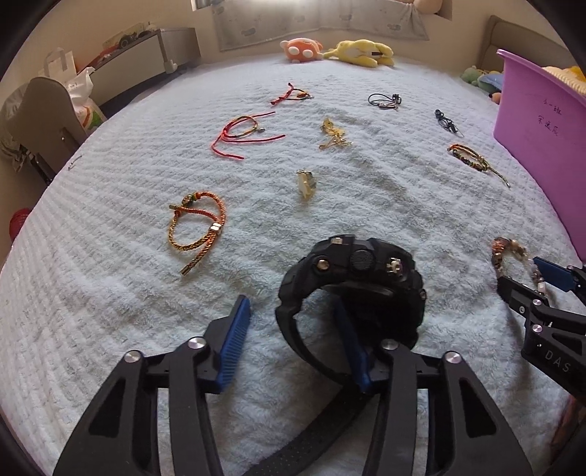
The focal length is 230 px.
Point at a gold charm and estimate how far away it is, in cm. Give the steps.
Position in the image: (306, 181)
Edge pixels: (305, 170), (308, 198)
Apparent span = √((308 - 305)² + (198 - 170)²) = 28 px
True span ≈ 2.1 cm
Depth = focal length × true span / apparent span = 230 × 2.1 / 28 = 17.2 cm
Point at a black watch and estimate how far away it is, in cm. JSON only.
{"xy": [373, 273], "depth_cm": 7.7}
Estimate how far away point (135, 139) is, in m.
0.296
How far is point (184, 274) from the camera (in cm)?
12.9
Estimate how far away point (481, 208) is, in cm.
15.1
